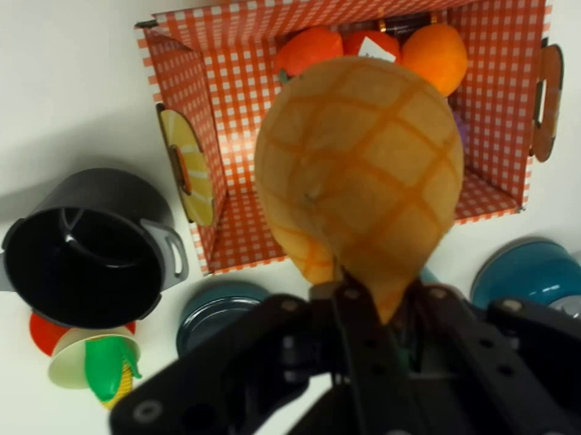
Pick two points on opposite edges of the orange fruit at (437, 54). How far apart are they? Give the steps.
Actual size ≈ 5.1 cm
Endpoints: (412, 35), (464, 75)
Size in the image = sqrt((464 - 412)^2 + (75 - 35)^2) = 66 px
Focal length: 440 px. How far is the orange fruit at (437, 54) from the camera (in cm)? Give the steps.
Depth = focal length * actual size / size in the image = 440 * 5.1 / 66 = 34.0 cm
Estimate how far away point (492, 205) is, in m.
0.357
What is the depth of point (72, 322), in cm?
34.7
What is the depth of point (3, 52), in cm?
33.6
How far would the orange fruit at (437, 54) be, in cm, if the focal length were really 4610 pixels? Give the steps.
Depth = focal length * actual size / size in the image = 4610 * 5.1 / 66 = 356.2 cm
